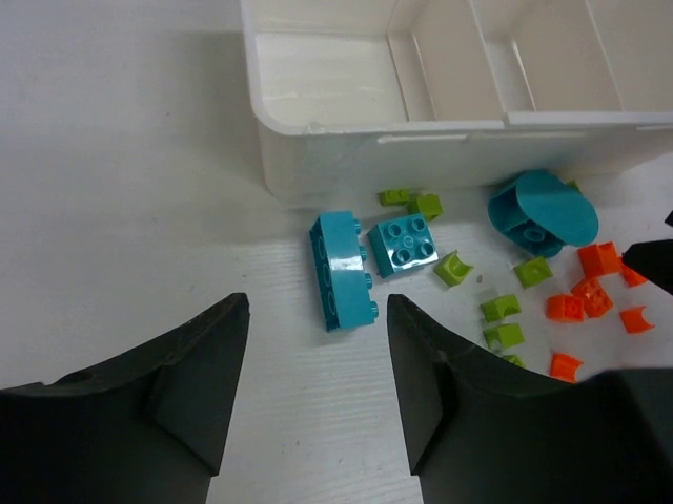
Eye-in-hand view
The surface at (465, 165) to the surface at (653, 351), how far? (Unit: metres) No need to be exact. Best guess: 0.20 metres.
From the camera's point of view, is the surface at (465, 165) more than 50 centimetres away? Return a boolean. false
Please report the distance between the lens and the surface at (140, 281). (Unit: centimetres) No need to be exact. The depth is 22 centimetres.
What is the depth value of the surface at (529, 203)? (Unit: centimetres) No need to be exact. Depth: 26 centimetres.
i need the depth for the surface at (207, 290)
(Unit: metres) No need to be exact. That's 0.23 metres.
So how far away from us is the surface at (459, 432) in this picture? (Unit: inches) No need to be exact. Close to 3 inches.
